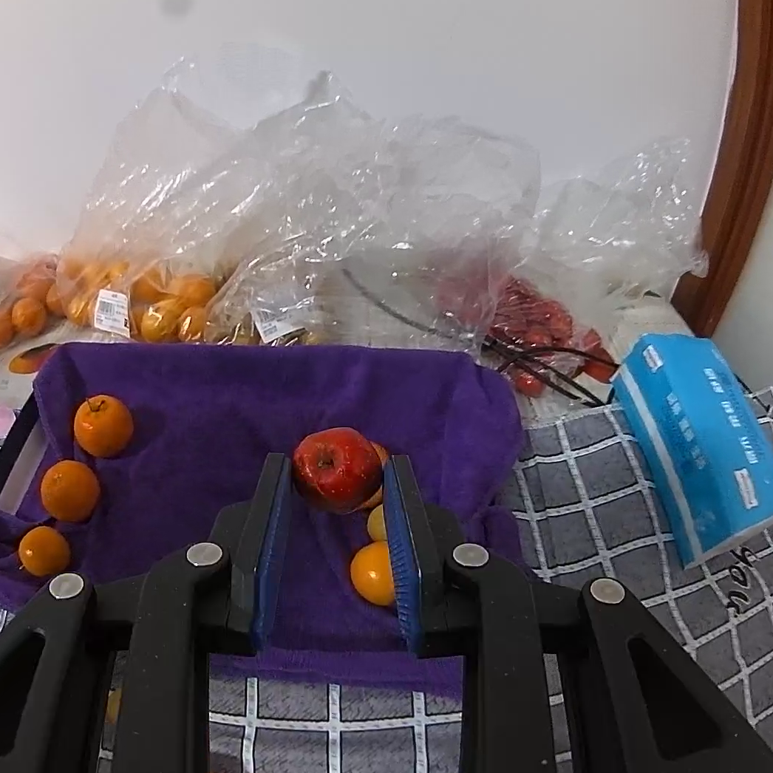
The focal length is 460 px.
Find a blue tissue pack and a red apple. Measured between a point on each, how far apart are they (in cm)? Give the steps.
Blue tissue pack: at (706, 434), depth ≈ 20.8 cm
Red apple: at (335, 468), depth ≈ 11.1 cm
Difference in the image plane ≈ 22.7 cm
Depth difference = 20.8 - 11.1 = 9.7 cm
Total distance = √(difference in the image plane² + depth difference²) = √(22.7² + 9.7²) = 24.7 cm
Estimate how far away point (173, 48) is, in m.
0.317
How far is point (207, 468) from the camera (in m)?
0.283
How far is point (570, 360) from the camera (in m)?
0.328
